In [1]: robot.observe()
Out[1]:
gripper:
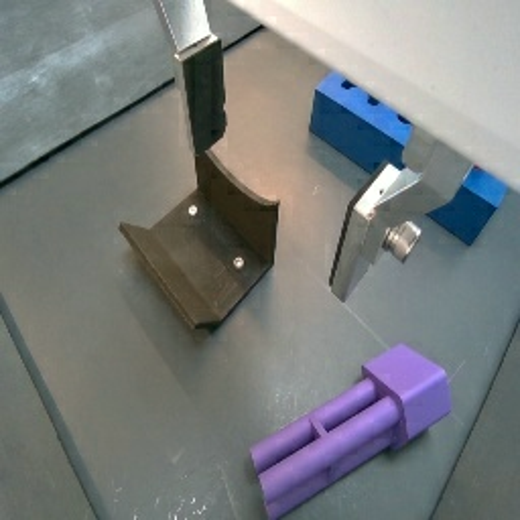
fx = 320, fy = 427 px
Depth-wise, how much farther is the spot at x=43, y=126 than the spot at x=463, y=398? Around 11.7 cm
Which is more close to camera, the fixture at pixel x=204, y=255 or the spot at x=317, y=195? The fixture at pixel x=204, y=255
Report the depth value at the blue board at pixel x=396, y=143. Around 36.2 cm
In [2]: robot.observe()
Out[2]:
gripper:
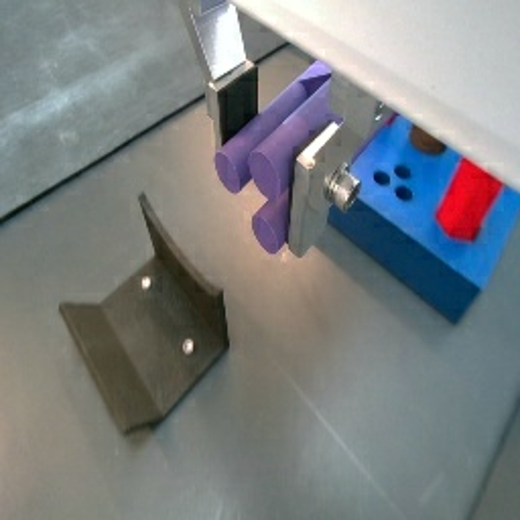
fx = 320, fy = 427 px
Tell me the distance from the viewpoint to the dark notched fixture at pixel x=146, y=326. Around 31.3 cm
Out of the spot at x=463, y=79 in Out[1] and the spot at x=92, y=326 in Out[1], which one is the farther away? The spot at x=92, y=326 in Out[1]
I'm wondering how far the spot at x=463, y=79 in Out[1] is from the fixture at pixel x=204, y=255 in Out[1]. Around 29.3 cm
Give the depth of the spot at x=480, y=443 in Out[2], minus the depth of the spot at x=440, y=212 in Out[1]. -10.1 cm
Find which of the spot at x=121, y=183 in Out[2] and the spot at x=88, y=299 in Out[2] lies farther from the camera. The spot at x=121, y=183 in Out[2]
